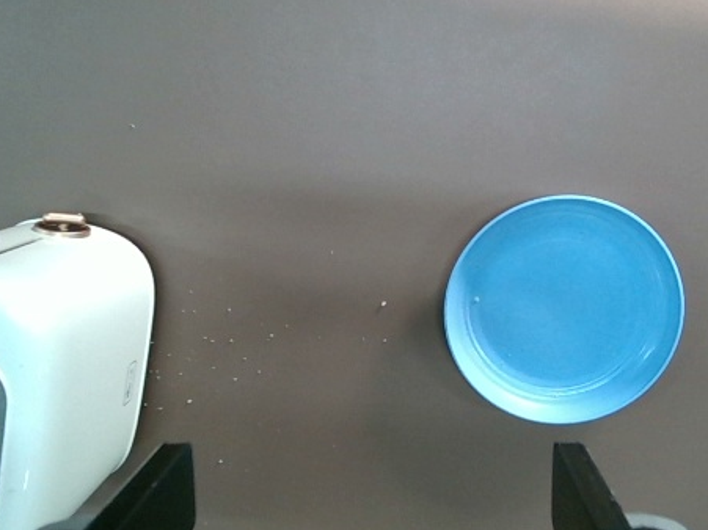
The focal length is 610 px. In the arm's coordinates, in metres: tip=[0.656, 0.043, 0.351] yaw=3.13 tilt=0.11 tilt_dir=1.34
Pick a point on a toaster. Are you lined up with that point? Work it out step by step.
Toaster: pixel (22, 392)
Where the gripper would land: (412, 215)
Gap right in the picture ≈ -0.239 m
Gap up in the picture ≈ -0.079 m
Picture right, in the arm's axes = (cos(yaw), sin(yaw)) = (cos(3.13), sin(3.13)) = (-1.000, 0.012)
Picture up, in the arm's axes = (-sin(yaw), cos(yaw)) = (-0.012, -1.000)
Move = gap right * picture right + gap up * picture up = -0.239 * (-1.000, 0.012) + (-0.079) * (-0.012, -1.000) = (0.240, 0.076) m
Goal = tip + move = (0.656, 0.043) + (0.240, 0.076) = (0.896, 0.119) m
Length of the move = sqrt(0.240^2 + 0.076^2) = 0.252 m
Lined up (within 0.02 m)? 0.252 >= 0.02, so no
